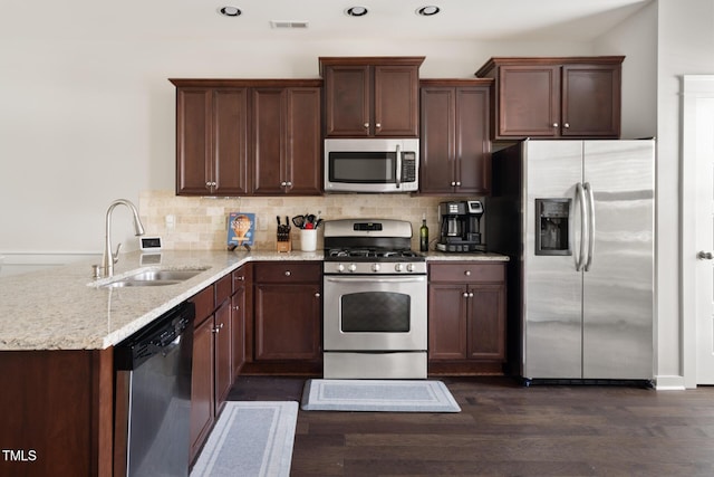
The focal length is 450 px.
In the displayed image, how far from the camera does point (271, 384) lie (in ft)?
10.6

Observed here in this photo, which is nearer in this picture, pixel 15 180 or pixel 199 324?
pixel 199 324

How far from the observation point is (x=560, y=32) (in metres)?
3.75

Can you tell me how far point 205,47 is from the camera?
12.6 ft

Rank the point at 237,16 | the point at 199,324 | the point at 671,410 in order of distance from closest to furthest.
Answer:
the point at 199,324 → the point at 671,410 → the point at 237,16

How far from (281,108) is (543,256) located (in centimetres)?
226

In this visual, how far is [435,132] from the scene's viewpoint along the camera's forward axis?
3566 mm

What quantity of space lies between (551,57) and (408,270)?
6.38 ft

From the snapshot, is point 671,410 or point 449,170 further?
point 449,170

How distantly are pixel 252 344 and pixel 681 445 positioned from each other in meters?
2.68

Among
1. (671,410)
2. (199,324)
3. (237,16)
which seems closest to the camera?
(199,324)

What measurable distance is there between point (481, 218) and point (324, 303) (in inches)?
62.6

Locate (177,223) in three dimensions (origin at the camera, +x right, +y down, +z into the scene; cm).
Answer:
(-155, -13, 391)

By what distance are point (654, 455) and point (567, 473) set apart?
546 mm

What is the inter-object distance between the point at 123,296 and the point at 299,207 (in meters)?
2.33

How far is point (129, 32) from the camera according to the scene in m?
3.69

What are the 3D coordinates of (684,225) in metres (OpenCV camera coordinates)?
(2.28, -0.09, 3.14)

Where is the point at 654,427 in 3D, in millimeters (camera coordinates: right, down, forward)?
(1702, 1079, 2590)

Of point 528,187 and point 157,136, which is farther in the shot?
point 157,136

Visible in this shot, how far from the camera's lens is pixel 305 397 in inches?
118

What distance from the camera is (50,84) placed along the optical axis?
381cm

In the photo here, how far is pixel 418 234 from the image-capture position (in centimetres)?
393

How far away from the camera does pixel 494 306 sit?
3391 millimetres
